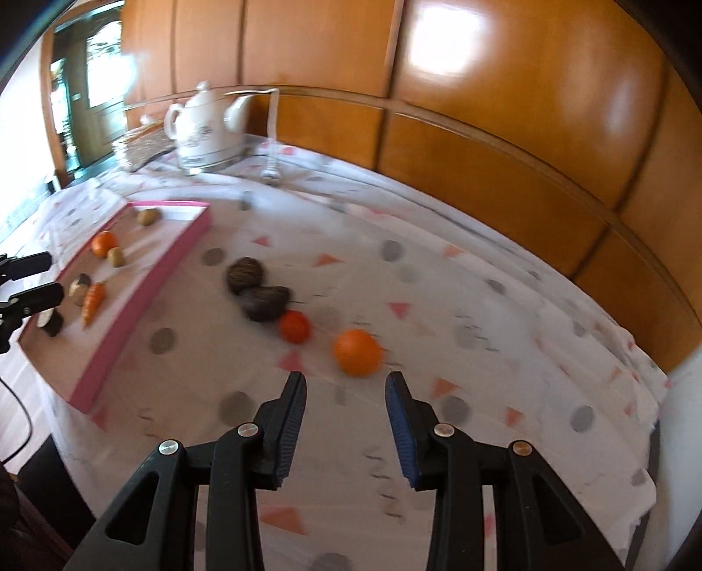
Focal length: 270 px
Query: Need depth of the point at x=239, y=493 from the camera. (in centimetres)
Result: 5.0
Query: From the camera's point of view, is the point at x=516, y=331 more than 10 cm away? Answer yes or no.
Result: yes
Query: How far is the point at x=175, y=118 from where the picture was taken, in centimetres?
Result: 42.3
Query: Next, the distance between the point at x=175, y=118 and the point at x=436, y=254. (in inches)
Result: 25.4
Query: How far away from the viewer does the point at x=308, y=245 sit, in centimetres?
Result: 32.9
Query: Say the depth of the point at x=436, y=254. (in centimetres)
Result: 31.9
